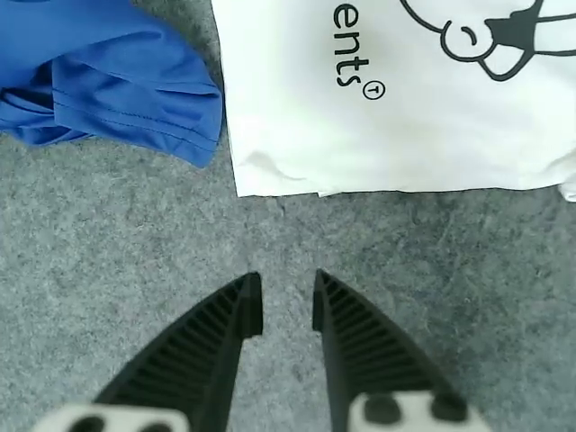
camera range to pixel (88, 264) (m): 0.26
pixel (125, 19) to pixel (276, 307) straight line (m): 0.18
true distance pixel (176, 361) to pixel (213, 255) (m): 0.17
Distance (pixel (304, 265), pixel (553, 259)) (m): 0.15
